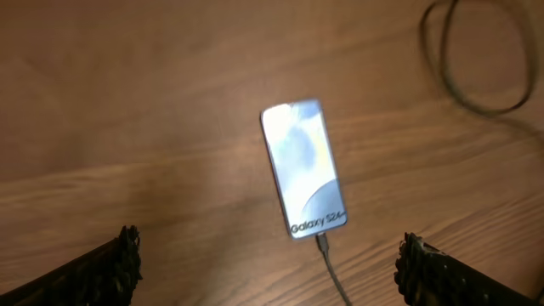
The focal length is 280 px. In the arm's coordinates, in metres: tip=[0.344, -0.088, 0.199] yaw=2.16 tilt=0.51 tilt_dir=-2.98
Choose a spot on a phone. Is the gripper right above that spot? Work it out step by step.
Phone: pixel (291, 120)
Going straight down, the gripper lands at: (227, 183)
Error right in the picture ≈ 0.075 m
Error up in the picture ≈ 0.074 m
Picture right, in the arm's axes = (cos(yaw), sin(yaw)) = (cos(2.16), sin(2.16)) = (-0.556, 0.831)
Picture up, in the arm's axes = (-sin(yaw), cos(yaw)) = (-0.831, -0.556)
Move = error right × picture right + error up × picture up = 0.075 × (-0.556, 0.831) + 0.074 × (-0.831, -0.556) = (-0.103, 0.021) m
New position = tip + move = (0.344, -0.088) + (-0.103, 0.021) = (0.241, -0.067) m
Length of the move = √((-0.103)² + 0.021²) = 0.105 m
Lined up (within 0.02 m)? 0.105 ≥ 0.02, so no
